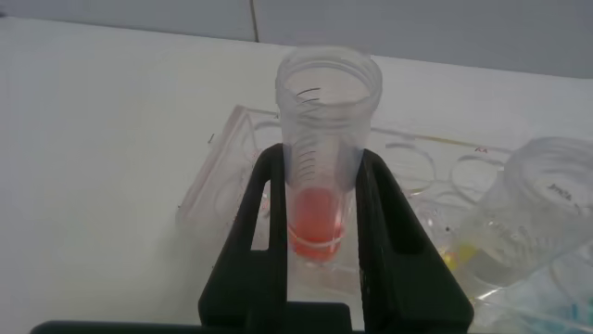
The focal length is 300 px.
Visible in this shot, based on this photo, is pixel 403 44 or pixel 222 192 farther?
pixel 403 44

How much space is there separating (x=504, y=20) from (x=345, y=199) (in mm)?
259

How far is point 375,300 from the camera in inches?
3.11

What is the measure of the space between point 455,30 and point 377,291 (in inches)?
11.47

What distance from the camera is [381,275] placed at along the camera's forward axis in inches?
2.97

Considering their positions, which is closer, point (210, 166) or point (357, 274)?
point (357, 274)

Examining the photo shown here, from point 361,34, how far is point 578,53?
7.70 inches

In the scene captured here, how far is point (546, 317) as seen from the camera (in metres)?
0.165

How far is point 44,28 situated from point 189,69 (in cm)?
23.7

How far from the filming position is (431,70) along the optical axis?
30.6 cm

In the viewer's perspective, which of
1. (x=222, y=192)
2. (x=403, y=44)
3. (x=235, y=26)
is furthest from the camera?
(x=235, y=26)

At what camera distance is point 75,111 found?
0.953ft

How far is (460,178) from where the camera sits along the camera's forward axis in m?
0.231

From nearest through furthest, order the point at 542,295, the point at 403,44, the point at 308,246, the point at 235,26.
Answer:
the point at 308,246 < the point at 542,295 < the point at 403,44 < the point at 235,26

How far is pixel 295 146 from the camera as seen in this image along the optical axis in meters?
0.112

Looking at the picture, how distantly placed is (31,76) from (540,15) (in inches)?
19.94

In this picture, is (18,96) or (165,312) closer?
(165,312)

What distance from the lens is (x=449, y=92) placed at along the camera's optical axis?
0.285 meters

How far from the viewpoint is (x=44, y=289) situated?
0.628 ft

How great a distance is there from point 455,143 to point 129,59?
35.0 centimetres

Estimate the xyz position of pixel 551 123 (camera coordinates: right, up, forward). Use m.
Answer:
(0.223, 0.040, 0.258)

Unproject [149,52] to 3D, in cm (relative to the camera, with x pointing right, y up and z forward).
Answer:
(-16.8, 13.7, 34.7)

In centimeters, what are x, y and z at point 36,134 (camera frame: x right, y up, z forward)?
(-23.8, 3.4, 27.5)
